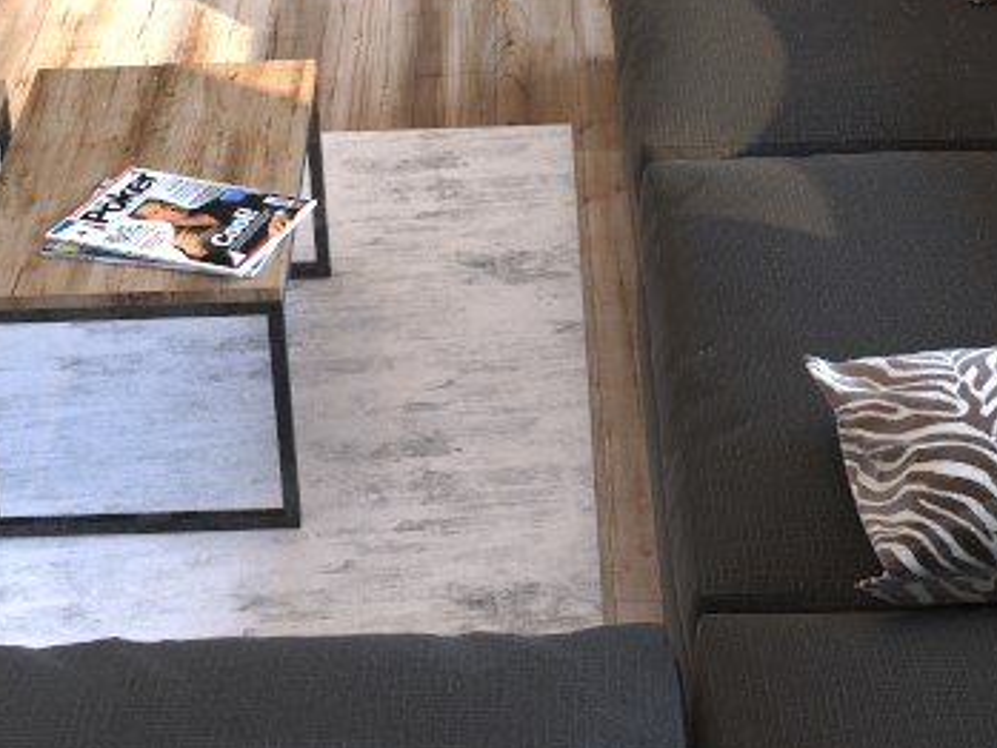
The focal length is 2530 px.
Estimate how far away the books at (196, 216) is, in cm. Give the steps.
Opposite edges: (45, 252), (314, 200)
True size: about 34.3 cm
Apparent size = sqrt((314 - 45)^2 + (252 - 200)^2) = 274 px
Distance = focal length * true size / apparent size = 2530 * 34.3 / 274 = 316.7 cm
